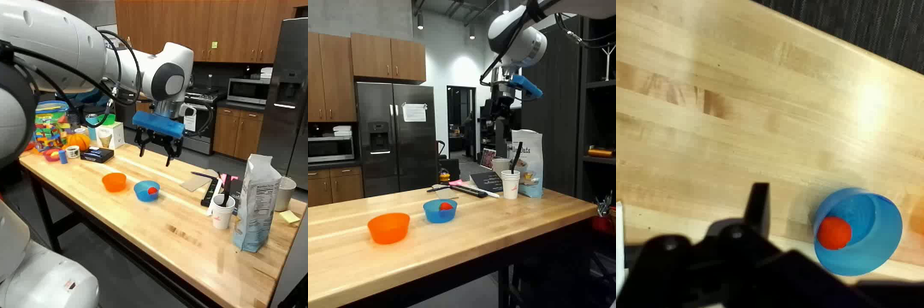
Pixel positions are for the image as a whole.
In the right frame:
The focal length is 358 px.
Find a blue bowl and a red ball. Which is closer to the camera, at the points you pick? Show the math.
Blue bowl: at (876, 246), depth ≈ 49.7 cm
Red ball: at (834, 232), depth ≈ 44.7 cm
Depths: 44.7 < 49.7
Closer to the camera: red ball
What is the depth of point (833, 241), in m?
0.447
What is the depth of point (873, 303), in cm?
7.6
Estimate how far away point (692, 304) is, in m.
0.110
